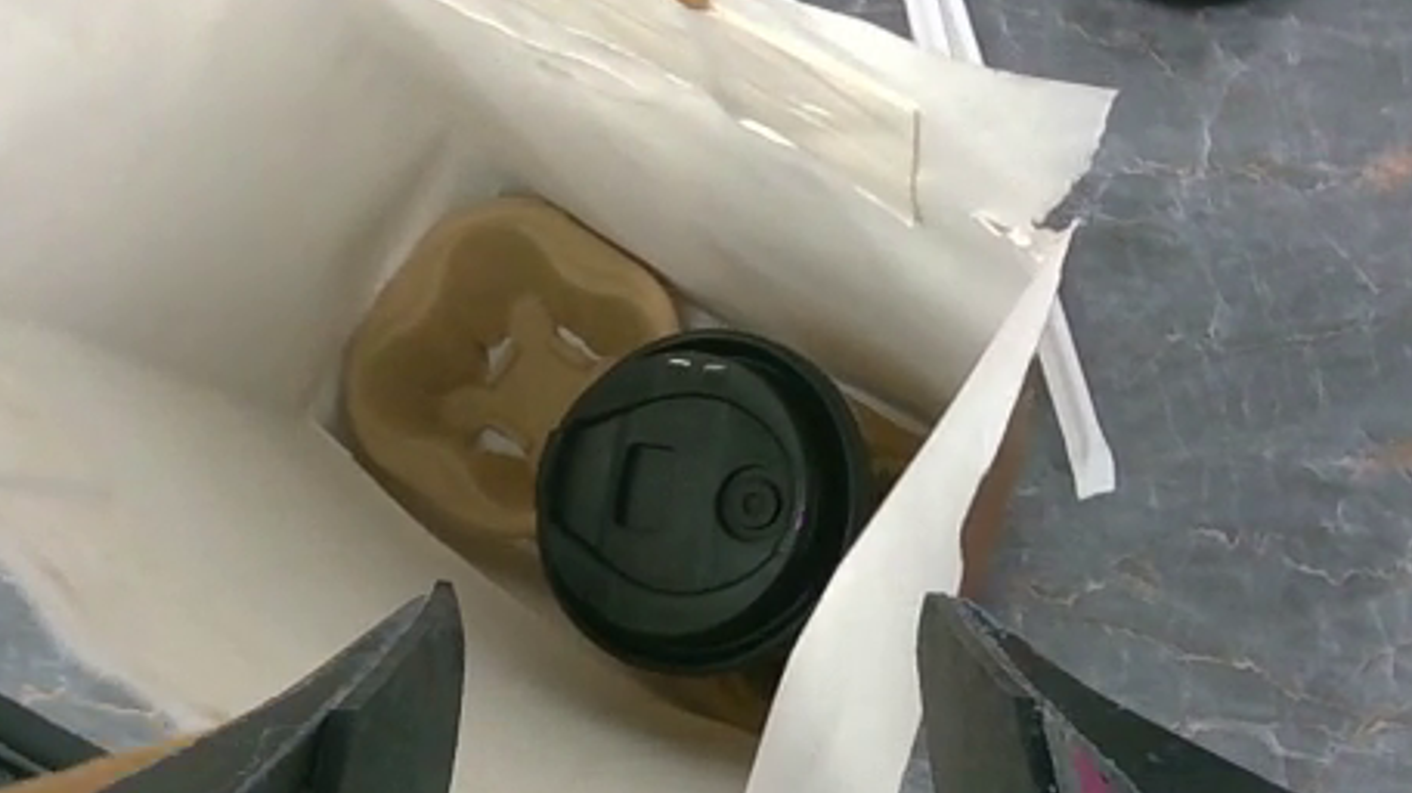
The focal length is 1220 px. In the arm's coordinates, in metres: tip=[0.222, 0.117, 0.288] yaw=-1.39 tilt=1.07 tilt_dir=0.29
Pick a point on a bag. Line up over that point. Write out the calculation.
Bag: at (184, 38)
Going straight down, the gripper lands at: (854, 668)
Gap right in the image ≈ -0.129 m
Gap up in the image ≈ 0.133 m
Image right, in the arm's axes = (cos(yaw), sin(yaw)) = (cos(-1.39), sin(-1.39)) = (0.180, -0.984)
Image up, in the arm's axes = (-sin(yaw), cos(yaw)) = (0.984, 0.180)
Move = gap right × image right + gap up × image up = -0.129 × (0.180, -0.984) + 0.133 × (0.984, 0.180) = (0.108, 0.151) m
Target = tip + move = (0.222, 0.117) + (0.108, 0.151) = (0.330, 0.268) m
Distance to move = √(0.108² + 0.151²) = 0.186 m
Lined up before moving (within 0.02 m)? 0.186 ≥ 0.02, so no
